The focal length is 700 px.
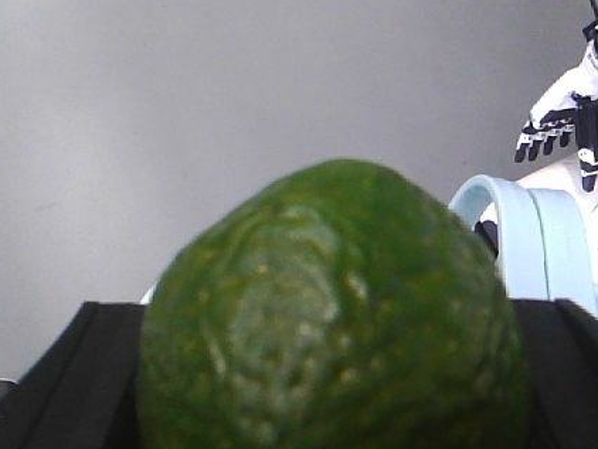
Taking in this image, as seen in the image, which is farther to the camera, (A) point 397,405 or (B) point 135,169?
(B) point 135,169

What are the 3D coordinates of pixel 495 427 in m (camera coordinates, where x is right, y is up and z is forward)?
(0.025, -0.026, 0.091)

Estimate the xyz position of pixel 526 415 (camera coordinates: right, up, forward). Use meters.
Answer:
(0.030, -0.025, 0.095)

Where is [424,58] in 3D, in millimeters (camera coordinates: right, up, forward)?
(266, 352, 1453)

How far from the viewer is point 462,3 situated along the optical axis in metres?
1.52

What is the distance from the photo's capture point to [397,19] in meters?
1.49

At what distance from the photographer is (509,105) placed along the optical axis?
1.43 metres

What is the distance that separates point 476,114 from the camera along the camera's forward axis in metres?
1.41

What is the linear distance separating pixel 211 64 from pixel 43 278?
517 mm

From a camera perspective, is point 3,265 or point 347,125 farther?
point 347,125

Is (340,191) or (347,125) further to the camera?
(347,125)

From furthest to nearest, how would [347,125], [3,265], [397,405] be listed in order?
1. [347,125]
2. [3,265]
3. [397,405]

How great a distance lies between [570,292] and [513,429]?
12.3cm

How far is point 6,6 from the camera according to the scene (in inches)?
54.58

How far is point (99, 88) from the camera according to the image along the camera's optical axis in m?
1.34

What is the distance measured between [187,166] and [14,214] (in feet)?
0.99

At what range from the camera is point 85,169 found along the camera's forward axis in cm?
127.5

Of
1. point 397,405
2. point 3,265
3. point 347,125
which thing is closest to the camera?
point 397,405

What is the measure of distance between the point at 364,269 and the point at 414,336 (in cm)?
1.0

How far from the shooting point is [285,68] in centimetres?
140.6

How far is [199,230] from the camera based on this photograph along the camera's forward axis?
1.25 metres

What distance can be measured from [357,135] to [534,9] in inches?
21.71

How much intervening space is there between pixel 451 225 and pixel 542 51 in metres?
1.53
